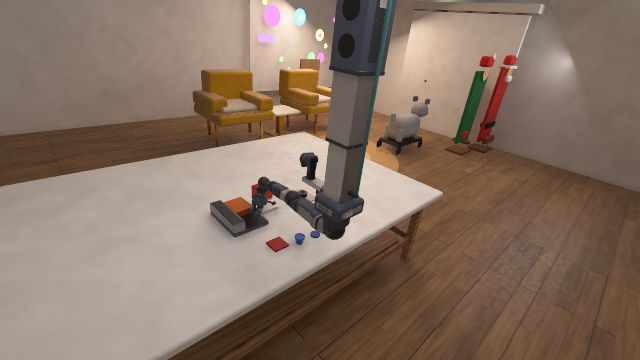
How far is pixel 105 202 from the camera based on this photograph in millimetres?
2034

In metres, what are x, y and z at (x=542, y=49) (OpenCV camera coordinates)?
(4.109, -2.410, 5.630)

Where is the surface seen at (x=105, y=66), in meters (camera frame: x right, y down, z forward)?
(-3.691, -1.953, 5.245)

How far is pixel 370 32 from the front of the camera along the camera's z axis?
3.350 ft

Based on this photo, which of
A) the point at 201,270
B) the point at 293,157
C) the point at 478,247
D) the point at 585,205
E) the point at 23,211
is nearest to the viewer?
the point at 201,270

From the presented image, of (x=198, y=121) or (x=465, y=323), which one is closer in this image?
(x=465, y=323)

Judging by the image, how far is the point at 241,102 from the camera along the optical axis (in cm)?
525.9

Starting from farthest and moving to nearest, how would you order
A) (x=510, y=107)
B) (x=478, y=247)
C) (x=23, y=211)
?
(x=510, y=107) → (x=478, y=247) → (x=23, y=211)

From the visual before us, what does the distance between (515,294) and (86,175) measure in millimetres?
3699

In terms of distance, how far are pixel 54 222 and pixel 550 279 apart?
4.022 meters

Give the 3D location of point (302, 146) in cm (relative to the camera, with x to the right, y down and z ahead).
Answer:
(-19.2, -36.8, 335.2)

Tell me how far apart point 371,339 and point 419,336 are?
1.205 feet

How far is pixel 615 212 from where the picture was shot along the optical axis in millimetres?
4379

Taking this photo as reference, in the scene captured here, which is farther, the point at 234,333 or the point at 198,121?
the point at 198,121

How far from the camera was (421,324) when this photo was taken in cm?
233.1

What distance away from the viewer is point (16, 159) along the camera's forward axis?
4062 mm

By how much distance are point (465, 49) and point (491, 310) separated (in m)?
5.613

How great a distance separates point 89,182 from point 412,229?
2.650 metres

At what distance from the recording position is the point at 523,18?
5.517m

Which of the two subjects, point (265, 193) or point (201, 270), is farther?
point (265, 193)

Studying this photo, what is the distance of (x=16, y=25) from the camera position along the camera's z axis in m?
4.368

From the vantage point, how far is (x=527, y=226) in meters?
3.790

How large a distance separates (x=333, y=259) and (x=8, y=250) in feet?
5.574
